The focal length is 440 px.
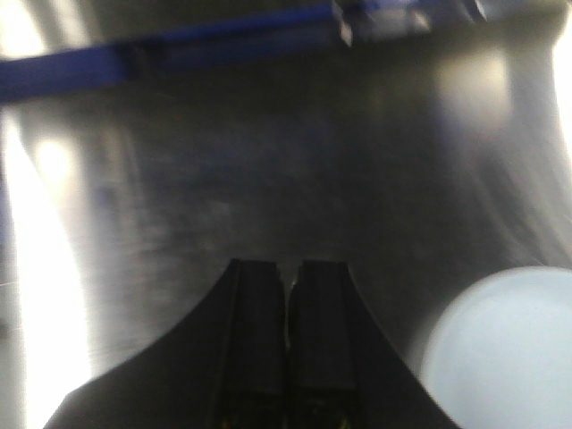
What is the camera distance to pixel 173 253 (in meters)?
0.31

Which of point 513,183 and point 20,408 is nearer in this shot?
point 20,408

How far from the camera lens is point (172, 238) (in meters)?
0.31

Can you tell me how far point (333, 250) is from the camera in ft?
1.02

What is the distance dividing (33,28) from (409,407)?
0.45 metres

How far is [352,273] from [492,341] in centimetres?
9.8

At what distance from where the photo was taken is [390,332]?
0.951 ft

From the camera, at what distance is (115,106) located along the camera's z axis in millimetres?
356

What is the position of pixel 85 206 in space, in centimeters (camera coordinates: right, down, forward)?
(-13.8, 0.9, 32.0)

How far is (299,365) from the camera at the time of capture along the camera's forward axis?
0.263ft

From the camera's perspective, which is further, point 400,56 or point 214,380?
point 400,56

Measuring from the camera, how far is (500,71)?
38.6 centimetres

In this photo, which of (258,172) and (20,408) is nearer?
(20,408)

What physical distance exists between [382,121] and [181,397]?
321 mm

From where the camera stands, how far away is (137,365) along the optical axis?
0.239 ft

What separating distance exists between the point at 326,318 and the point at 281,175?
0.25m

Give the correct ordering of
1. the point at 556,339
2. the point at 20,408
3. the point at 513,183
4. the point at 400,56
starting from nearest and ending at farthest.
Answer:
the point at 20,408, the point at 556,339, the point at 513,183, the point at 400,56

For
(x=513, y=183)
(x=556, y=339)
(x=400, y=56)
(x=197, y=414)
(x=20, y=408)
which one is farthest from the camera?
(x=400, y=56)

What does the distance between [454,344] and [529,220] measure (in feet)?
0.37

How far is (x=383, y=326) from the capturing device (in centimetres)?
29.1

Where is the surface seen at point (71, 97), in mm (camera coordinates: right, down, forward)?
(-164, -77, 358)

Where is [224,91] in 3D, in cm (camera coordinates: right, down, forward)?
(-4.3, -8.5, 36.6)

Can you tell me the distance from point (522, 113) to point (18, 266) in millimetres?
400
